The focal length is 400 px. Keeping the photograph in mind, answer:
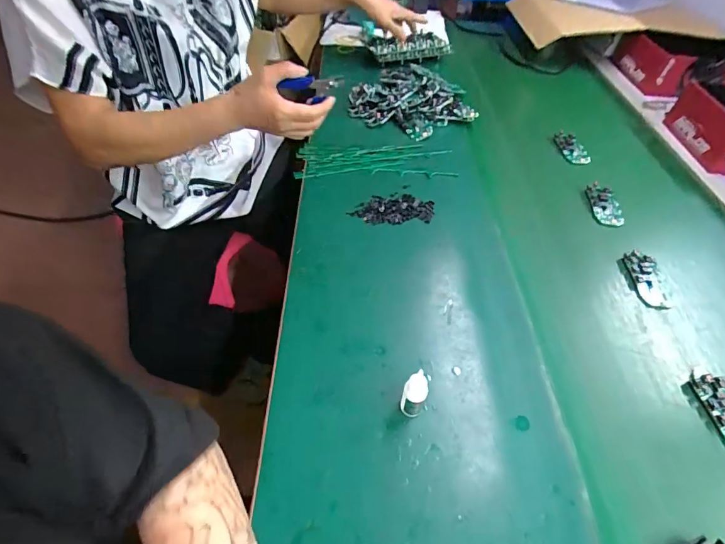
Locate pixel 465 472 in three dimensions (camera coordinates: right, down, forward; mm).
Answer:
(96, 186, 363)

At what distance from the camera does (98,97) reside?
0.587 meters

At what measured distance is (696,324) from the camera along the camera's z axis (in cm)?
49.6

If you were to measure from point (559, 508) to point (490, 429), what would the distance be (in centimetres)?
8.4

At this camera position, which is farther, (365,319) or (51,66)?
(51,66)

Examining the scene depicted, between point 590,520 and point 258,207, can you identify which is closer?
point 590,520

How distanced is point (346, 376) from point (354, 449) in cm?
7.7

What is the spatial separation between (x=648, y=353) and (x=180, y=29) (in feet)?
2.667

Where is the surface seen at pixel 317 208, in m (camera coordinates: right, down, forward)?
(-0.069, -0.097, 0.608)

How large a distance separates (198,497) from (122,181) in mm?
691

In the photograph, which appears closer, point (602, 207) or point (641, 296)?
point (641, 296)

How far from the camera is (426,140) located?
73.4cm

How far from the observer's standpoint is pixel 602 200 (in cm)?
64.3

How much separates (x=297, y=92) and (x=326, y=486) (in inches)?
19.77

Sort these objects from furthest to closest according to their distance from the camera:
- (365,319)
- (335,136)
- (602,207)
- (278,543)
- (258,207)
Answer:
(258,207)
(335,136)
(602,207)
(365,319)
(278,543)

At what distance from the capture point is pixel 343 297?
507 mm

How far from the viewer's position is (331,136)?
0.738 metres

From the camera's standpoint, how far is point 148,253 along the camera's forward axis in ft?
2.890

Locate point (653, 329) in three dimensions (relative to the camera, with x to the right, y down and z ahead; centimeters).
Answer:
(36.4, 7.2, 49.0)

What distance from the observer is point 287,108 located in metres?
0.561

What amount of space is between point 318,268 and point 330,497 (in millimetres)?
275

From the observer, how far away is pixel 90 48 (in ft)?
1.916

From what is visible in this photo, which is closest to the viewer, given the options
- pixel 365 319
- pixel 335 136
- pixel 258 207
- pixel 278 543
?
pixel 278 543
